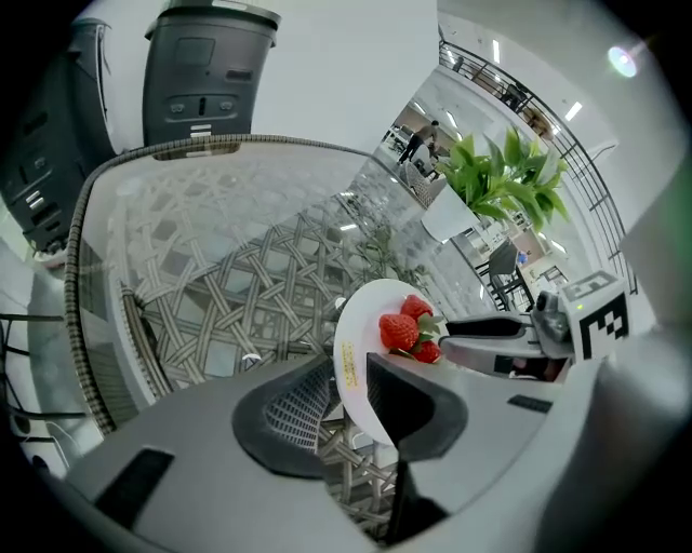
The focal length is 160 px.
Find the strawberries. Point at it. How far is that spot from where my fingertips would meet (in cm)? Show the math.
Where the fingertips would meet: at (359, 350), depth ≈ 11.0 cm
Strawberries: at (407, 327), depth ≈ 12.0 cm
Ahead = object depth - fingertip depth = 12.0 - 11.0 = 1.0 cm
Right of the fingertips ≈ 3.8 cm
Down from the fingertips ≈ -1.3 cm
Total distance = √(ahead² + right² + down²) = √(1.0² + 3.8² + (-1.3)²) = 4.1 cm
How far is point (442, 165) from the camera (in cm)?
26.5
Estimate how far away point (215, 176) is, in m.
0.141
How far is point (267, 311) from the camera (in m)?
0.118
